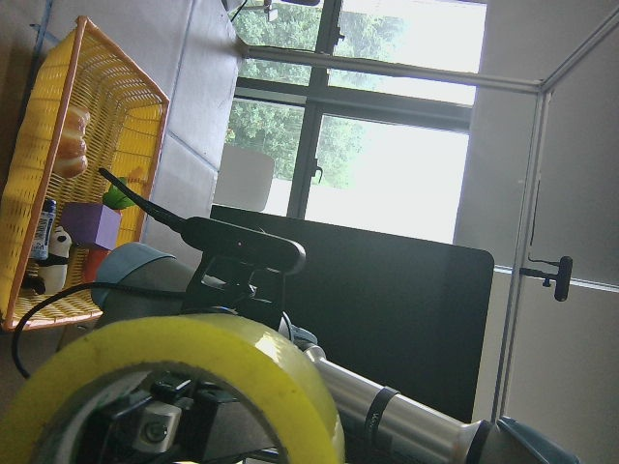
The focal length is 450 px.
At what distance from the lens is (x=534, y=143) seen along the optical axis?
1277 mm

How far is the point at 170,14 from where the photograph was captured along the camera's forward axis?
0.922m

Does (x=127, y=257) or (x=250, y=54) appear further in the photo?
(x=250, y=54)

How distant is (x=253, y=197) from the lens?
96.72 inches

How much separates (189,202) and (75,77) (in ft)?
1.852

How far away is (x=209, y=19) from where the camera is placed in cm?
112.0

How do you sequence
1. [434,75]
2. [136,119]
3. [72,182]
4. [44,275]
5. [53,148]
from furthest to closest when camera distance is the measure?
[434,75]
[136,119]
[72,182]
[44,275]
[53,148]

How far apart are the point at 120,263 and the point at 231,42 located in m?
1.042

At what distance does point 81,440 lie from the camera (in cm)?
21.2

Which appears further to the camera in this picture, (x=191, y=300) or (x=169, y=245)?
(x=169, y=245)

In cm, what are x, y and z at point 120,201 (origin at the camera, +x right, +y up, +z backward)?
(-31.9, 5.6, -75.7)

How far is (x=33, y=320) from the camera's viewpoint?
0.581 metres

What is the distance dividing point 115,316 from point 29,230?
208 mm

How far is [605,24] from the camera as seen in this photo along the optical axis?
970 millimetres

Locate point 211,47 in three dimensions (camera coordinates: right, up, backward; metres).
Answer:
(-0.255, 0.484, -1.165)

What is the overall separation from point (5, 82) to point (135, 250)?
0.947 feet

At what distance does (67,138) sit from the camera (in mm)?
595

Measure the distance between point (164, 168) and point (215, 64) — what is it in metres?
0.370

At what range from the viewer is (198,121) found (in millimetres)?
1161

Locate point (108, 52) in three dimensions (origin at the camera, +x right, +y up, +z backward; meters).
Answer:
(-0.287, 0.260, -0.640)

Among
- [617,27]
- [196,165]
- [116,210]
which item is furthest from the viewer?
[196,165]

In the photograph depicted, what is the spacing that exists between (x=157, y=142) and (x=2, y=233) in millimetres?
337

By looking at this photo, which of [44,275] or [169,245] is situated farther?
[169,245]
